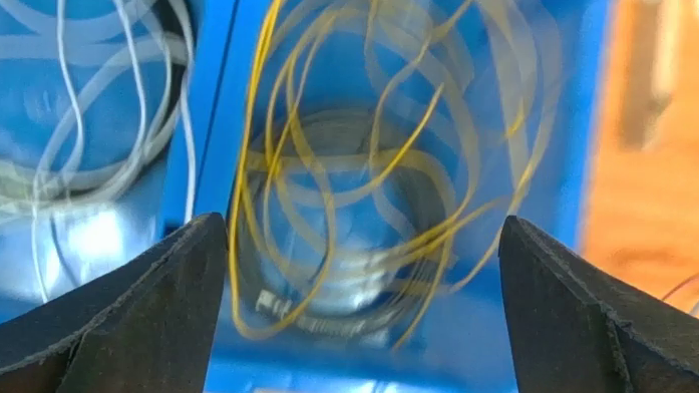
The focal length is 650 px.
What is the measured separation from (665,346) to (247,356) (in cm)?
23.6

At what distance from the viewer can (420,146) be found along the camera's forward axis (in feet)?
1.152

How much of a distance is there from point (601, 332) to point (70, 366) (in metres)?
0.065

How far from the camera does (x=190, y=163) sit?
0.736 feet

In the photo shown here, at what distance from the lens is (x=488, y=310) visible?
30.7 centimetres

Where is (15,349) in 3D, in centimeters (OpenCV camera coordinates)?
(-3.8, 1.7, 7.6)

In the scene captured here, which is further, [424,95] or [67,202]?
[424,95]

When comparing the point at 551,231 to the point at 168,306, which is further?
the point at 551,231

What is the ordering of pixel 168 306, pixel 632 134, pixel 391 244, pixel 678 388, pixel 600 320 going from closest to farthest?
pixel 678 388 < pixel 600 320 < pixel 168 306 < pixel 391 244 < pixel 632 134

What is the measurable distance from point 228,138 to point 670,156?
0.302m

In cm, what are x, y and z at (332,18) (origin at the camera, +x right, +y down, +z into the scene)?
(-0.9, -9.5, 34.1)

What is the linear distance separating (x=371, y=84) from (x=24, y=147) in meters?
0.174

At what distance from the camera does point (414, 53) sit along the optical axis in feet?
1.159

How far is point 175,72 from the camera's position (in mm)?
325

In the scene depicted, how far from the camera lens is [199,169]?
0.740 ft

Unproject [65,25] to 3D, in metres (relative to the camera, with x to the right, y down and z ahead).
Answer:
(-0.138, -0.083, 0.314)

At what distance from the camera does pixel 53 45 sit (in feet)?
1.027

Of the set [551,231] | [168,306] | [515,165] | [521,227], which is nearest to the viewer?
[168,306]

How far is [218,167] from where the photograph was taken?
227 mm

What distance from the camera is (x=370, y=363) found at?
1.039 ft

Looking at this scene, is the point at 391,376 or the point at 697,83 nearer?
the point at 391,376

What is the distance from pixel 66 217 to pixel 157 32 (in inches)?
3.94

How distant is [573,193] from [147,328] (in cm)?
20.5
